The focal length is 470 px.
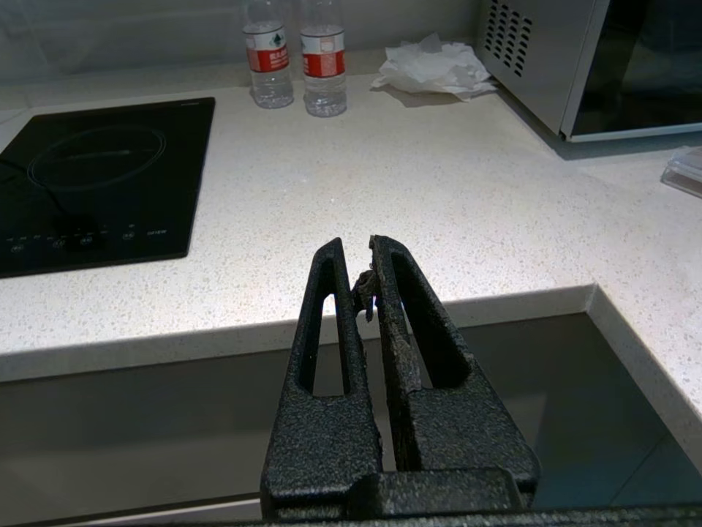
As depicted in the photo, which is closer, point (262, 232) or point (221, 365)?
point (221, 365)

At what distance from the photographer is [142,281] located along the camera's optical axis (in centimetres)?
47.1

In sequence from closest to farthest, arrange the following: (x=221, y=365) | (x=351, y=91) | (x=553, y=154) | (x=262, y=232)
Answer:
(x=221, y=365)
(x=262, y=232)
(x=553, y=154)
(x=351, y=91)

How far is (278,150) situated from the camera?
0.67 m

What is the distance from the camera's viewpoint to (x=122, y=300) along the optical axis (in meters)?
0.45

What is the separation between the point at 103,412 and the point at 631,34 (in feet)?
2.32

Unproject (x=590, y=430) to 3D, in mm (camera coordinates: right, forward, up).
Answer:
(334, 674, -233)

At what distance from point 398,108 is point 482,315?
429 millimetres

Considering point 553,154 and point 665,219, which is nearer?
point 665,219

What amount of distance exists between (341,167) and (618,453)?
0.59m

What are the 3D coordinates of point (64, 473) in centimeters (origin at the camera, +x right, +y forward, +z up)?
(-35.5, 56.6, -26.0)

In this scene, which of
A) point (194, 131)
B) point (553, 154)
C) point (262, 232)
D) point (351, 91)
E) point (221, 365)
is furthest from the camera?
point (351, 91)

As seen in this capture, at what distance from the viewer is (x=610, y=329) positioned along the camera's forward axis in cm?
45.1

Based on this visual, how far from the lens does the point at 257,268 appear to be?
48.3 cm

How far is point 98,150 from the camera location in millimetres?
680

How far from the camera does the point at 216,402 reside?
0.52 metres

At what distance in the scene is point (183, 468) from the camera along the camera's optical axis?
60.4cm

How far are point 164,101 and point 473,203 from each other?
0.58m

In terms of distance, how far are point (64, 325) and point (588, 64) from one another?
0.62 meters

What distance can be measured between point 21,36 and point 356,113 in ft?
1.93

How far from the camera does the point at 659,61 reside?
555mm

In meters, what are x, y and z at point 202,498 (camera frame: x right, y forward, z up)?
(-0.214, 0.668, -0.338)

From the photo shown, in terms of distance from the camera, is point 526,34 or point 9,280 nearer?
point 9,280
